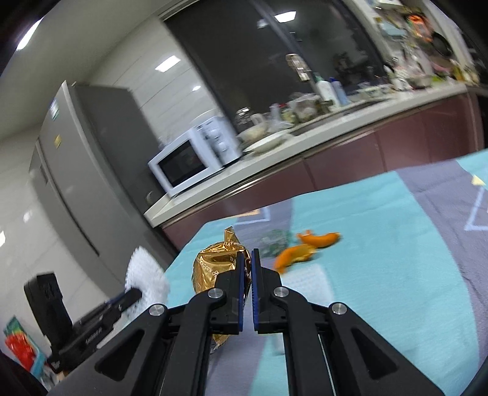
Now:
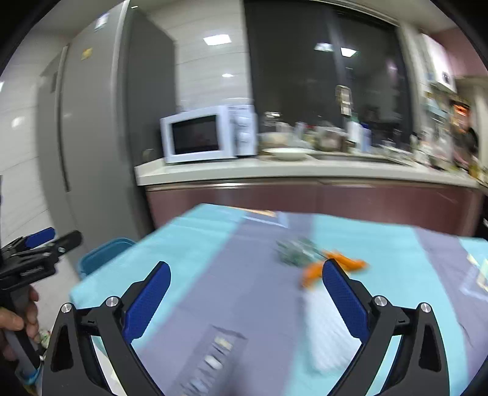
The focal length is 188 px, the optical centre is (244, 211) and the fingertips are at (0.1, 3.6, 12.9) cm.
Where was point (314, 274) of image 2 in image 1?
[283, 263]
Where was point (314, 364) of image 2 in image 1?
[279, 347]
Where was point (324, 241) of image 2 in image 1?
[301, 222]
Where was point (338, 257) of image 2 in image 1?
[307, 238]
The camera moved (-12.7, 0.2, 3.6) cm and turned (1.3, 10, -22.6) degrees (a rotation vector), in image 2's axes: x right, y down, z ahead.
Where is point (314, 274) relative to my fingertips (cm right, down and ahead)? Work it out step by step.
Same point in image 1: (283, 263)
Lens distortion: too large to triangulate
Estimated depth ≈ 24.5 cm
Right of the camera ≈ 10.1 cm
Down from the camera ≈ 9.1 cm
Offset = (right, down, depth) − fingertips = (10.1, 9.1, 24.5) − (0.1, 3.6, 12.9) = (10.0, 5.5, 11.6) cm
Between the fingers? no
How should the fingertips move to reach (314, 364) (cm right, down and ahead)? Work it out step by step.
Same point in image 1: (279, 347)
Lens distortion: too large to triangulate
Estimated depth ≈ 13.5 cm
Right of the camera ≈ 7.2 cm
Down from the camera ≈ 15.8 cm
Offset = (right, down, depth) − fingertips = (7.2, 15.8, 13.5) − (0.1, 3.6, 12.9) = (7.1, 12.2, 0.6) cm
Between the fingers? no
